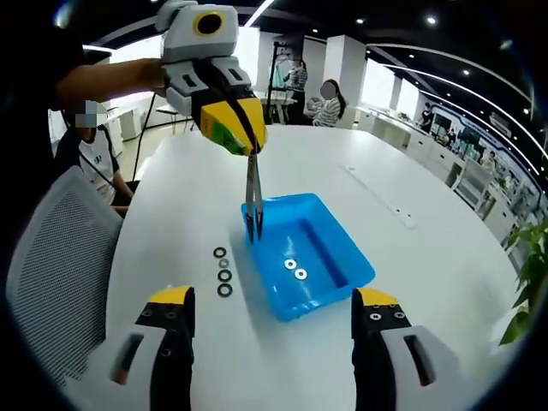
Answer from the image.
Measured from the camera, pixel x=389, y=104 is 3965 mm away.
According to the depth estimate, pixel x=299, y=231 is 292 mm from the camera.
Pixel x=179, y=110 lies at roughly 119 mm from the camera.
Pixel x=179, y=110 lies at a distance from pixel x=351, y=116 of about 4231 mm.
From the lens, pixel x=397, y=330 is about 73 mm away.
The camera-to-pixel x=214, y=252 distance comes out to 247 mm.
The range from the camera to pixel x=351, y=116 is 3394 mm.
